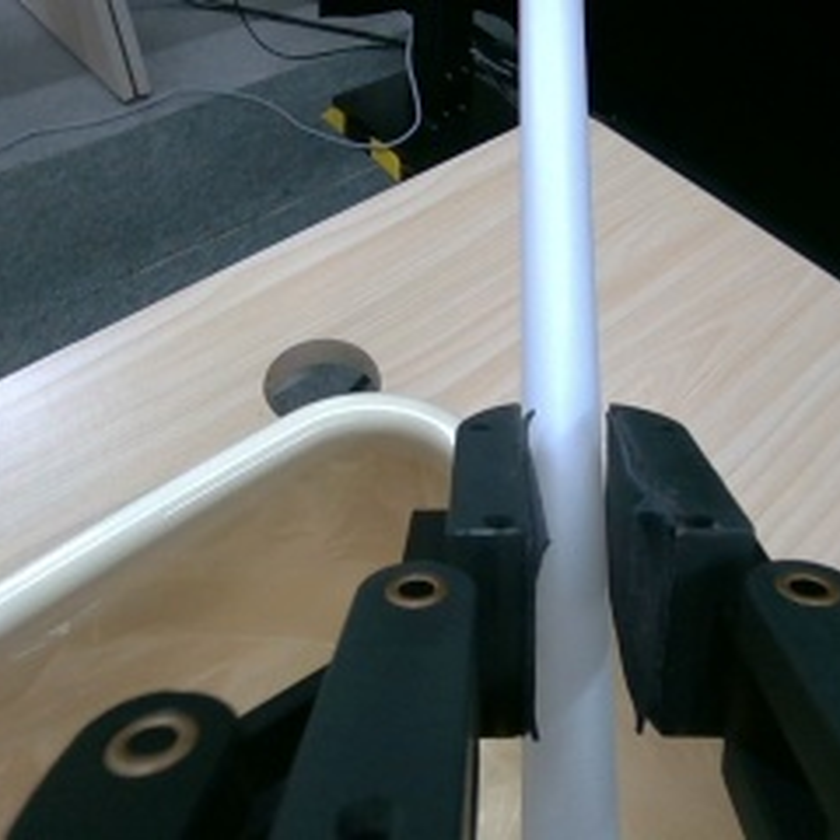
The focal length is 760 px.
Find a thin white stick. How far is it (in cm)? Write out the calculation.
Position in the image: (558, 264)
Endpoints: (531, 420), (605, 419)
Size in pixels = √((605 − 531)² + (420 − 419)²) = 74 px
True size ≈ 1.1 cm
Depth = focal length × true size ÷ size in pixels = 760 × 1.1 ÷ 74 = 11.3 cm
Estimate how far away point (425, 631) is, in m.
0.065
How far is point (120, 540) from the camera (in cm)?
12.4
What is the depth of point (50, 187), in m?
1.278
